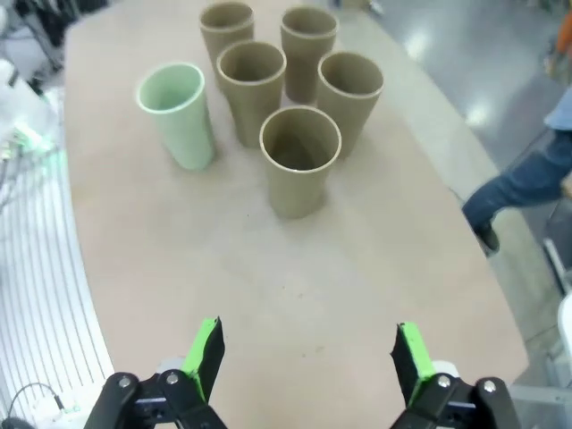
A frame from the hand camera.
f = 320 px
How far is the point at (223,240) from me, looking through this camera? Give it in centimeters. 45.9 centimeters or so.
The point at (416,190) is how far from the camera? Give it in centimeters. Roughly 50.0 centimeters from the viewpoint.
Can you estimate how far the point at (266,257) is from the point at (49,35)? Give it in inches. Around 96.2 inches.
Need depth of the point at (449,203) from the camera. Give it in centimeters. It's roughly 49.4 centimeters from the lens.
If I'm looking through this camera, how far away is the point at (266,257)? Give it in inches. I'd estimate 17.8 inches.
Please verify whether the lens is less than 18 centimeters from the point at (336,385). No.
